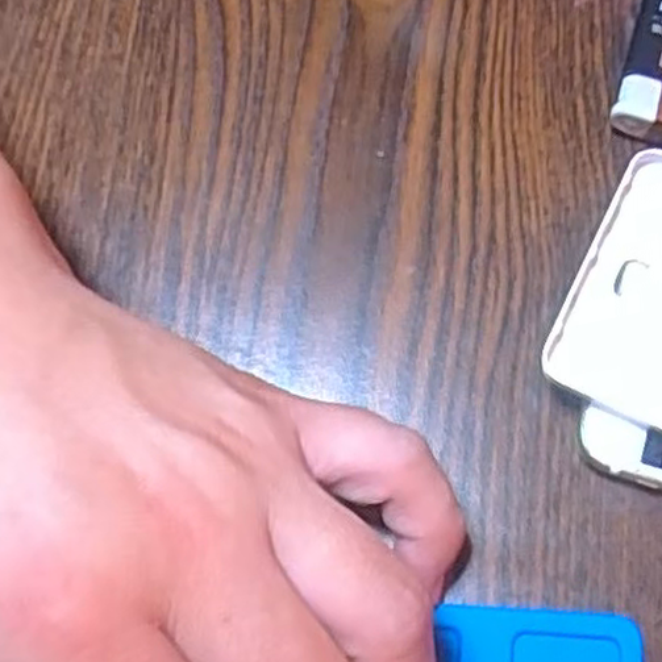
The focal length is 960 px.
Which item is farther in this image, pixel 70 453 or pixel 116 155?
pixel 116 155

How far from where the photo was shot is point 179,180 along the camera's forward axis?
0.28 meters

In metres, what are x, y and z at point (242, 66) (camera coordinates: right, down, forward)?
(-0.024, -0.076, 0.287)

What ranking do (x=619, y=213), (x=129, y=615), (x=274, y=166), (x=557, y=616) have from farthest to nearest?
(x=274, y=166) → (x=619, y=213) → (x=557, y=616) → (x=129, y=615)

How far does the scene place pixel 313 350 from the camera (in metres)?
0.25

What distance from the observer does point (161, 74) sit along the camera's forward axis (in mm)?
289

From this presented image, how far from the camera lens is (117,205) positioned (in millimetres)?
274

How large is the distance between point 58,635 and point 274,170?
0.486 ft

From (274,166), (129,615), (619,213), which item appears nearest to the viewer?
(129,615)

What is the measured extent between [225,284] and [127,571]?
0.11 meters

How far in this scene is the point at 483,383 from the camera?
0.24 m

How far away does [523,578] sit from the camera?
0.733 ft

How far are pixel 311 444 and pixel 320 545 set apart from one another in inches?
1.13

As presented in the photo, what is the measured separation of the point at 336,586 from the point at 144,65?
17.3 centimetres

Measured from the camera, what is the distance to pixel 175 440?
18.8 cm

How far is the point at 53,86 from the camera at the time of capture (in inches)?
11.49

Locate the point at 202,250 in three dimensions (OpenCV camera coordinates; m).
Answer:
(-0.033, -0.021, 0.266)

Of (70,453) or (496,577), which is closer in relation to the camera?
(70,453)

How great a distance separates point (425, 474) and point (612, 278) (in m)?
0.07

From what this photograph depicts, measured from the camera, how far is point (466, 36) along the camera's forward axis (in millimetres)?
284

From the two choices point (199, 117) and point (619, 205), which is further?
point (199, 117)

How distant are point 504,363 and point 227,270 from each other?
7.8cm

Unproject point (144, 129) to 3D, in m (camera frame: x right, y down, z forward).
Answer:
(-0.051, -0.056, 0.282)
